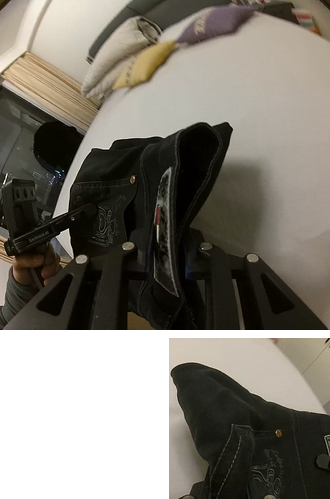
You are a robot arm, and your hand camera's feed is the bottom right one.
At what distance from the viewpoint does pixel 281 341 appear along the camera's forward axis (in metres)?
1.930

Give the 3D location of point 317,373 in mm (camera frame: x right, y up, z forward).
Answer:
(796, 525, 1592)

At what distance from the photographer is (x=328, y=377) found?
4.868ft

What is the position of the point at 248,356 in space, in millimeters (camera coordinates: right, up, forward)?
(3, 223, 514)

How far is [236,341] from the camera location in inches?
22.14

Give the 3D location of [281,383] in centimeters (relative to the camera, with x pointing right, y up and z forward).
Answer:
(11.4, 12.4, 51.1)

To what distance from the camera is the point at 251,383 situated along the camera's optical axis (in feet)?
1.326

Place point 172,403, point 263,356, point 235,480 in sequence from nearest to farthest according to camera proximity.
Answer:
point 235,480 < point 172,403 < point 263,356

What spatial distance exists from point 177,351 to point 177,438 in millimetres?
258

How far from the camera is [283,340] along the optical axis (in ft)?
6.255

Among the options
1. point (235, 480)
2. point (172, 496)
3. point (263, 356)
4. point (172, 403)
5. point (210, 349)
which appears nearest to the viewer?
point (235, 480)

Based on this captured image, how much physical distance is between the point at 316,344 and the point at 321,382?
18.98 inches

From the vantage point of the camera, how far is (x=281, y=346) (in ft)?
6.414

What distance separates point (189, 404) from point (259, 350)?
571 mm

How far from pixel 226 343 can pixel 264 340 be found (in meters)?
0.396

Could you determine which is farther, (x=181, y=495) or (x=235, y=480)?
(x=181, y=495)

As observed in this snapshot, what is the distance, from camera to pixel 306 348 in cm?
164.8

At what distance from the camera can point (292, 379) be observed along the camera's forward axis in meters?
0.602

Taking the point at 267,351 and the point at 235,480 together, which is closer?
the point at 235,480

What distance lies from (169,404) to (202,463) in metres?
0.119

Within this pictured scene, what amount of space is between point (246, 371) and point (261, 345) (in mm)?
339

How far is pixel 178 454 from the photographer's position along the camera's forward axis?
193 millimetres

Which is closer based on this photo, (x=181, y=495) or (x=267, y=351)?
(x=181, y=495)
